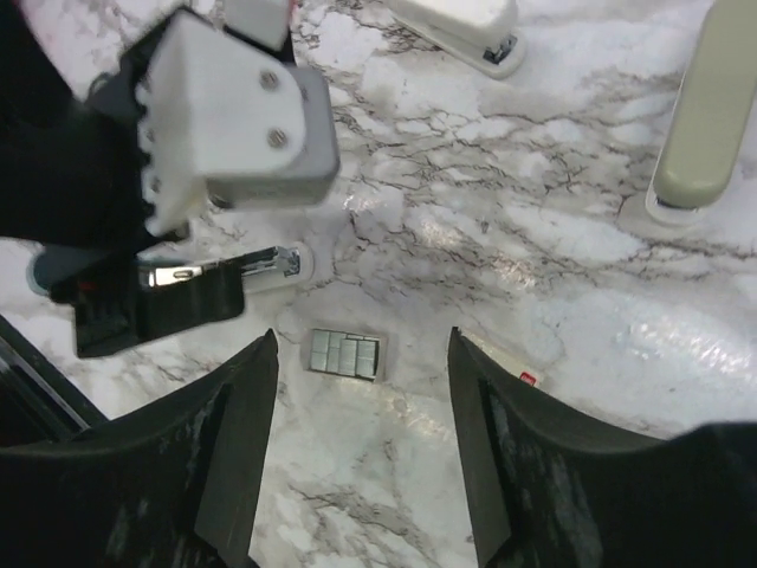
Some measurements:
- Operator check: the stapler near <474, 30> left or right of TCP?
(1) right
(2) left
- 1
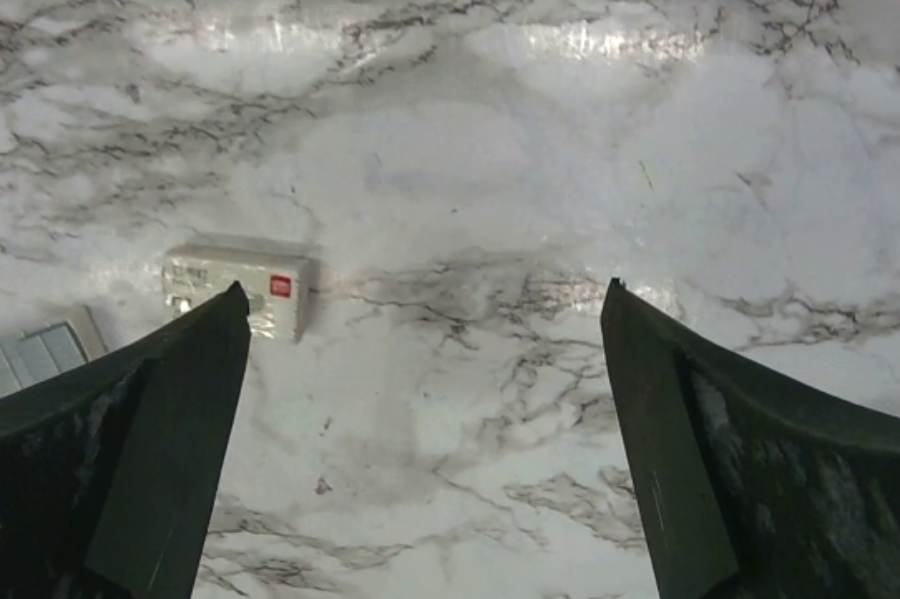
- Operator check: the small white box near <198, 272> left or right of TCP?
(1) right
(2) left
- 2
